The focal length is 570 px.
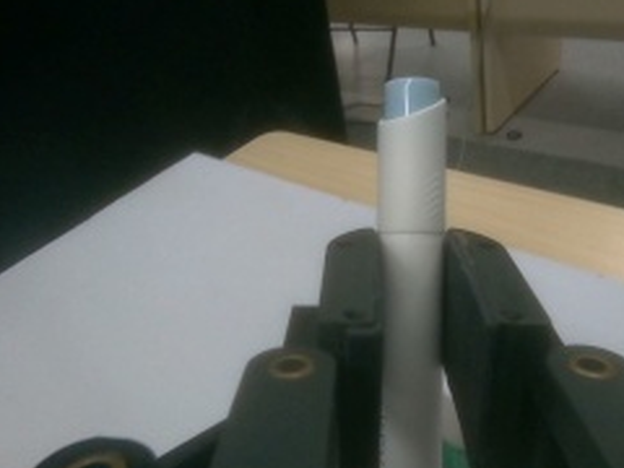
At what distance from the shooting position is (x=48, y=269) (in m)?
0.46

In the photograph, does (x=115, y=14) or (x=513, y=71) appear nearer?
(x=115, y=14)

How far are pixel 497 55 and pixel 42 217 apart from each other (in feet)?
4.41

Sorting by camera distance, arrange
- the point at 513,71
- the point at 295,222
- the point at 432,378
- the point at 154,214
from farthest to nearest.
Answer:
the point at 513,71
the point at 154,214
the point at 295,222
the point at 432,378

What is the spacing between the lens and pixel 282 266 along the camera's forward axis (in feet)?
1.31

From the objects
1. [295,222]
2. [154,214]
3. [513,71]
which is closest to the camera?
[295,222]

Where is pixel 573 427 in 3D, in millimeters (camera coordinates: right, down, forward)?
(28, 21, 59)

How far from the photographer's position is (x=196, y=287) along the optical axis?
1.314 ft

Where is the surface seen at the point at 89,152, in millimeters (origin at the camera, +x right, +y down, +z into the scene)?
(-387, -144, 1025)

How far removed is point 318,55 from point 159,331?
1.04 meters

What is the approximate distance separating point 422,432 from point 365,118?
6.583ft

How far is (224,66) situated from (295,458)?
1.24 m

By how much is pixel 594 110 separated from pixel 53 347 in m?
1.83

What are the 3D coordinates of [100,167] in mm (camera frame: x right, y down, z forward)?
(-377, -119, 1046)

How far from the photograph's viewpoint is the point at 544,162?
159.5cm

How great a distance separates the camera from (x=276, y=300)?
0.37 meters

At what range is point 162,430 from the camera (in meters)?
0.31

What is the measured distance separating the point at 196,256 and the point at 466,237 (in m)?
0.36

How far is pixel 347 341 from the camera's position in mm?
70

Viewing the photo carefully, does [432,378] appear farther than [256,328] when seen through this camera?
No

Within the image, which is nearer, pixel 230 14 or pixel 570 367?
pixel 570 367

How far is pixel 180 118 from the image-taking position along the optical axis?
1.16 metres

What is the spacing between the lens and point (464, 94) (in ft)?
6.65
